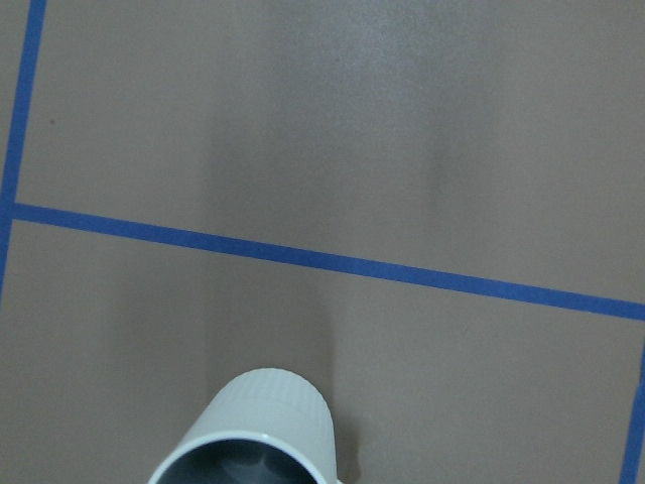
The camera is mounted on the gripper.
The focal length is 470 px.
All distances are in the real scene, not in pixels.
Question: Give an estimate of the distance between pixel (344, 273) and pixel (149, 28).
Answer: 0.191 m.

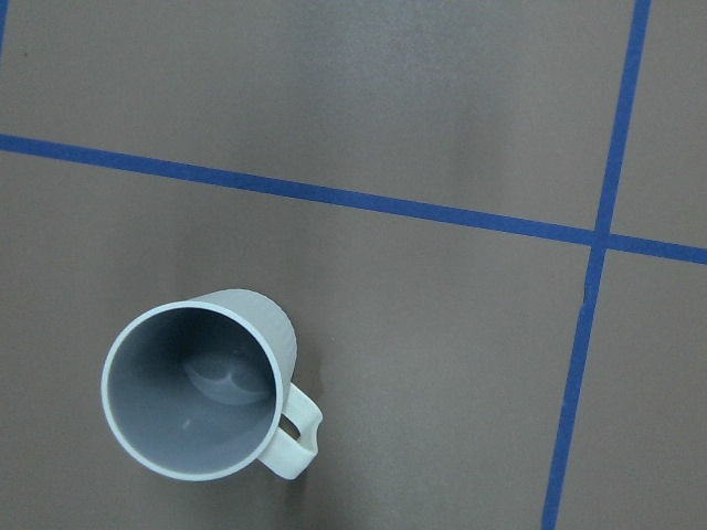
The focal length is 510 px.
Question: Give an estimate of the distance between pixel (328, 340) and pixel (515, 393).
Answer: 0.129 m.

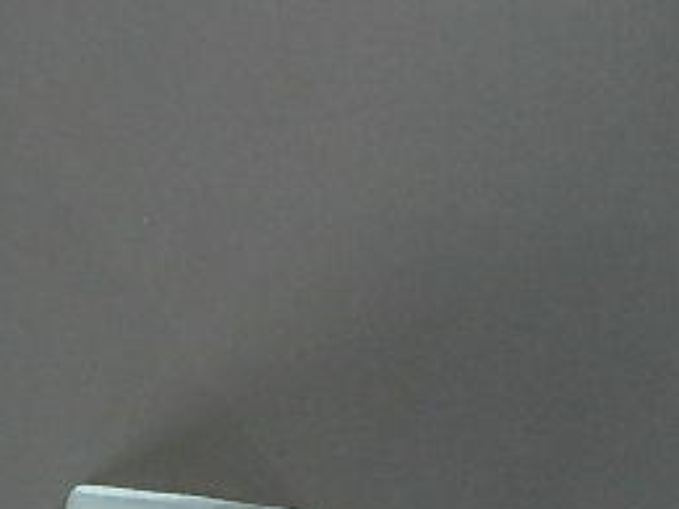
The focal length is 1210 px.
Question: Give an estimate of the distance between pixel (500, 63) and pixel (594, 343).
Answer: 0.093 m.

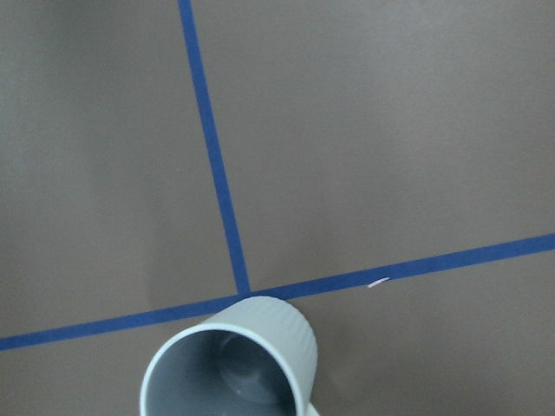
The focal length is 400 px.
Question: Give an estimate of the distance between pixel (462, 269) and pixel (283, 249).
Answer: 0.121 m.

